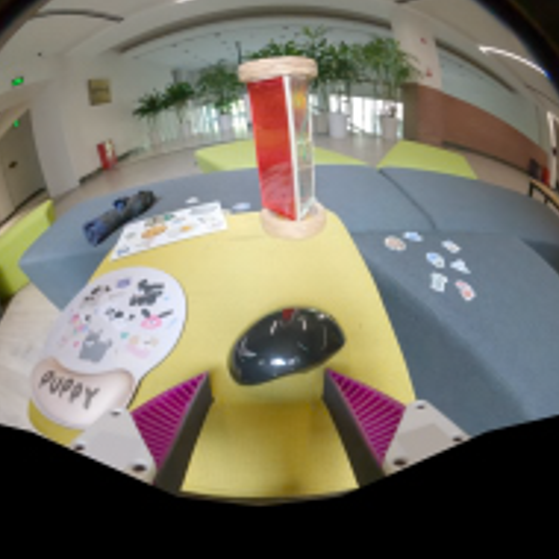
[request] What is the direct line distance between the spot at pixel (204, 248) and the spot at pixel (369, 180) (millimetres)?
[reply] roughly 572 millimetres
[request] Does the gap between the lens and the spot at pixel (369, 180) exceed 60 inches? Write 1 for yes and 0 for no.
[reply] 0
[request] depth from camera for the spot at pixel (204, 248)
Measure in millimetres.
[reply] The spot at pixel (204, 248) sits about 364 millimetres away.
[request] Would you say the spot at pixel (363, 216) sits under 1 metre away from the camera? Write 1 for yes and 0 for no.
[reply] 1
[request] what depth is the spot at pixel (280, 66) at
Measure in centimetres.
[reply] About 21.6 centimetres from the camera.
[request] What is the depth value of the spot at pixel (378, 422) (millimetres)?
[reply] Somewhere near 89 millimetres.
